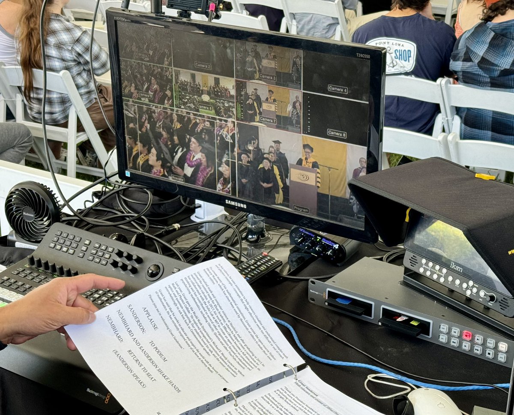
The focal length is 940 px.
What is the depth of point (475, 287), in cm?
156.9
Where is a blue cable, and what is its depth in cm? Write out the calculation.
Position in the image: (381, 371)
Edges: (272, 317), (508, 387)
Apparent size = sqrt((508 - 272)^2 + (387 - 317)^2) = 246 px
Actual size: about 40.1 cm
Depth = focal length * actual size / apparent size = 940 * 40.1 / 246 = 153.2 cm
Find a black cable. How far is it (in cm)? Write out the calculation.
Position in the image: (378, 360)
Edges: (262, 302), (507, 393)
Apparent size = sqrt((507 - 262)^2 + (393 - 302)^2) = 261 px
Actual size: about 43.4 cm
Depth = focal length * actual size / apparent size = 940 * 43.4 / 261 = 156.3 cm
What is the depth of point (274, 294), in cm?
176.0
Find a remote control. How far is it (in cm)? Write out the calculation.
Position in the image: (258, 266)
Edges: (240, 273), (279, 260)
Apparent size = sqrt((279 - 240)^2 + (273 - 260)^2) = 41 px
Actual size: about 7.9 cm
Depth = focal length * actual size / apparent size = 940 * 7.9 / 41 = 181.1 cm
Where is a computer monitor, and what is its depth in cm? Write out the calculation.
Position in the image: (248, 118)
Edges: (112, 73), (380, 161)
Apparent size = sqrt((380 - 112)^2 + (161 - 73)^2) = 282 px
Actual size: about 52.1 cm
Depth = focal length * actual size / apparent size = 940 * 52.1 / 282 = 173.7 cm
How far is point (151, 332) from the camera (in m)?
1.507
